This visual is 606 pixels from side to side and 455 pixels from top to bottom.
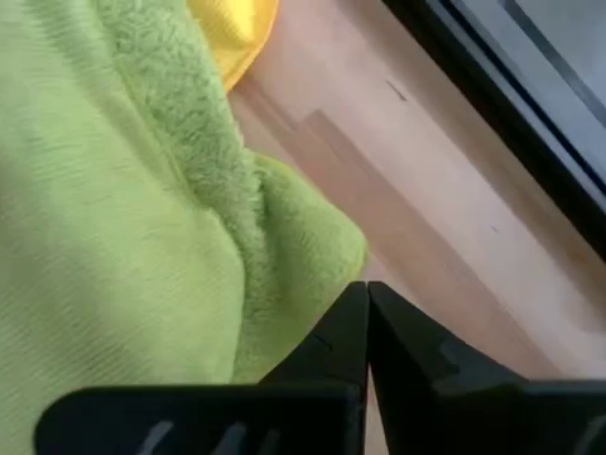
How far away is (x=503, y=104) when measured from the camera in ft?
0.656

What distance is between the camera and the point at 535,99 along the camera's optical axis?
0.658 ft

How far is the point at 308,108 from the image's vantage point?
0.614 feet

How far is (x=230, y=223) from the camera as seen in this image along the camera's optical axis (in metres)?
0.161

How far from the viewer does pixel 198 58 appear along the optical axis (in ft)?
0.514

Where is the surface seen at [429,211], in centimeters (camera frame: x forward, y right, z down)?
(19.0, 6.0, -0.7)

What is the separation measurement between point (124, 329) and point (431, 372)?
114 mm

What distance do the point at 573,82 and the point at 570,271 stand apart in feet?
0.356

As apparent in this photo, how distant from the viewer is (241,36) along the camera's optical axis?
0.570ft

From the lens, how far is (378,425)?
0.524ft

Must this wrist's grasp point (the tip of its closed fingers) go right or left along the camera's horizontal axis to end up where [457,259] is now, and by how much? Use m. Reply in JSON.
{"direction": "right", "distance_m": 0.054}

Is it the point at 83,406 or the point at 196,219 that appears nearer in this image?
the point at 83,406

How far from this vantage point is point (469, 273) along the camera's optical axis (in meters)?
0.187

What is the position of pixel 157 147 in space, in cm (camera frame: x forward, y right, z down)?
(15.9, -5.5, -3.0)

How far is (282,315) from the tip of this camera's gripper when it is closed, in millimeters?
58

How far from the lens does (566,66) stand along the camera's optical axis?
0.735 ft

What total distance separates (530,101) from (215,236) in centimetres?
16.7

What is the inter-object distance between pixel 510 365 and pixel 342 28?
0.590 ft

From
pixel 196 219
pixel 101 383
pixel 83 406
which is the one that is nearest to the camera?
pixel 83 406

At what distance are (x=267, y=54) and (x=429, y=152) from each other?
0.089 metres

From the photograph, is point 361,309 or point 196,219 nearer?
point 361,309

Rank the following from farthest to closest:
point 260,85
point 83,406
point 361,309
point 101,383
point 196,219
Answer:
point 260,85 → point 196,219 → point 101,383 → point 361,309 → point 83,406

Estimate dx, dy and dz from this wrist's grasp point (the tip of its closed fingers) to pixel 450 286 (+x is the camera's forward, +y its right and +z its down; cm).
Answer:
(7.5, 4.9, 0.8)

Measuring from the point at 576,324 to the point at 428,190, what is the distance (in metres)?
0.101

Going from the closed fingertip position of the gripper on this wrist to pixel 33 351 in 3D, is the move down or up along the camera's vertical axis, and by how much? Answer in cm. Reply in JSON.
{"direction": "down", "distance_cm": 2.2}

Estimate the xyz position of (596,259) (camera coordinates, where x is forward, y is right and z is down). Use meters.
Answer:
(0.207, 0.156, 0.017)

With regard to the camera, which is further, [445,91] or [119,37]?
[445,91]
